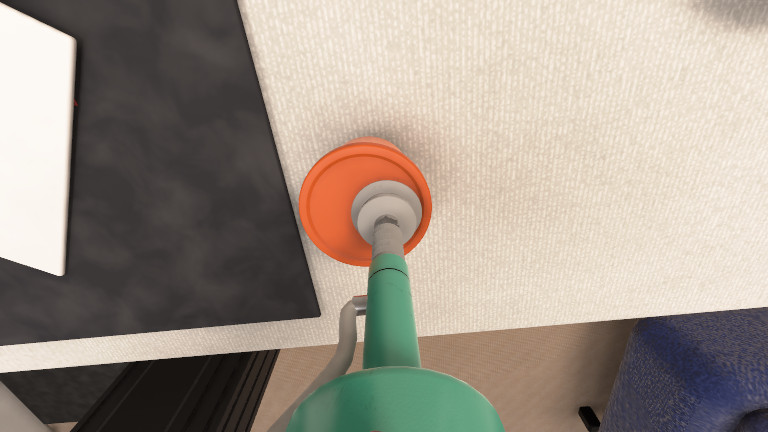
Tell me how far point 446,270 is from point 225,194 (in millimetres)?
213

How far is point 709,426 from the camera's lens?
856 millimetres

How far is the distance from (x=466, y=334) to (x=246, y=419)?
0.979m

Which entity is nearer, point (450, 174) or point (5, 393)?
point (450, 174)

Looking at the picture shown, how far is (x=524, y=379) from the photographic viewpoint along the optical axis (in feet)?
4.761

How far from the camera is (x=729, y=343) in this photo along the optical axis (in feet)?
2.960

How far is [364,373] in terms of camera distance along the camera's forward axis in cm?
6.2

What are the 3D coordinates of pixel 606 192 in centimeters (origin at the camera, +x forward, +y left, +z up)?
(26.1, -19.4, 2.0)

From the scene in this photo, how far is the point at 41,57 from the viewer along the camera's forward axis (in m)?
0.201

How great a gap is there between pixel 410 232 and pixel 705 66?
253 millimetres

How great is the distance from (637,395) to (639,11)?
137.4 centimetres

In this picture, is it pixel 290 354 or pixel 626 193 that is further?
pixel 290 354

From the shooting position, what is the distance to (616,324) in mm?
1299

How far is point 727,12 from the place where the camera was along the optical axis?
0.205m

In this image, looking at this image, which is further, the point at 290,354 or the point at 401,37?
the point at 290,354

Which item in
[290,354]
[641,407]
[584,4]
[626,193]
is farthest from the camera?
[290,354]

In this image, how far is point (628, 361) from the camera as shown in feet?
3.611

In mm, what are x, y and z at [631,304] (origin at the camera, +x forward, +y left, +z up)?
(316, -261, -93)

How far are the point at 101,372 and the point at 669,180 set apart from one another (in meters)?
2.070

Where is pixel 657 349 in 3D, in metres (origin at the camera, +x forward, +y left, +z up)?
(0.974, -0.889, -0.434)

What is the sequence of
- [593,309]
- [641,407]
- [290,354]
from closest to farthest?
[593,309] < [641,407] < [290,354]

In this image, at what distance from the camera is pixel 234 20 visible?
20.0cm

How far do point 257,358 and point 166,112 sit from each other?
581 millimetres
